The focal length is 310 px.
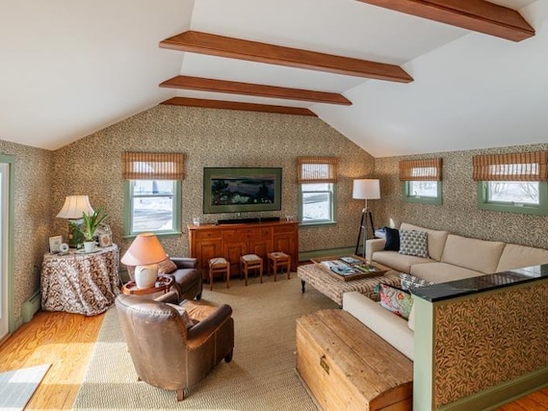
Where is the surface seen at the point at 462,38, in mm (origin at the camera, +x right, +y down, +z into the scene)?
(1953, -1732, 3099)

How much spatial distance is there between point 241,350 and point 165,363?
36.6 inches

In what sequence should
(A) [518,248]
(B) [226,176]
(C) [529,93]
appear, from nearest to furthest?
1. (C) [529,93]
2. (A) [518,248]
3. (B) [226,176]

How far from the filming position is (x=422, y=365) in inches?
65.8

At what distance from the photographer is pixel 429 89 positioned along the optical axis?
13.2 ft

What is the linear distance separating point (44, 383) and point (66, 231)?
2777 millimetres

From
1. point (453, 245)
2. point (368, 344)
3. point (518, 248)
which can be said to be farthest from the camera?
point (453, 245)

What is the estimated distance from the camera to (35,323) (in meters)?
3.67

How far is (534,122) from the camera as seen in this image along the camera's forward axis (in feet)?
11.9

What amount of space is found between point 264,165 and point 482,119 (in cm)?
357

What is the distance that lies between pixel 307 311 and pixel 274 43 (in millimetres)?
3204

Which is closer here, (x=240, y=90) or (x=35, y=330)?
(x=35, y=330)

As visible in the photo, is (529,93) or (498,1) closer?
(498,1)

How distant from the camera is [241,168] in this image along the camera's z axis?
5.66 meters

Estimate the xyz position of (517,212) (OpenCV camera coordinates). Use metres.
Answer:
(3.47, 0.10, 4.24)

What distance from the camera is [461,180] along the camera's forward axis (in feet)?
16.5

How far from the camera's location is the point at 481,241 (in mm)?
4435

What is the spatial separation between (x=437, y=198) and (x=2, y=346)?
635 centimetres

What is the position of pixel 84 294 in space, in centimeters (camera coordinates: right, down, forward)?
(-239, 112, 397)

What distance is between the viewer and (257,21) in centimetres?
278

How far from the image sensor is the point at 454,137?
4.77 metres

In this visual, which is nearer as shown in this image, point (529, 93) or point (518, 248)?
point (529, 93)

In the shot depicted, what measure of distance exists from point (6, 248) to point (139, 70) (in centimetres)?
235
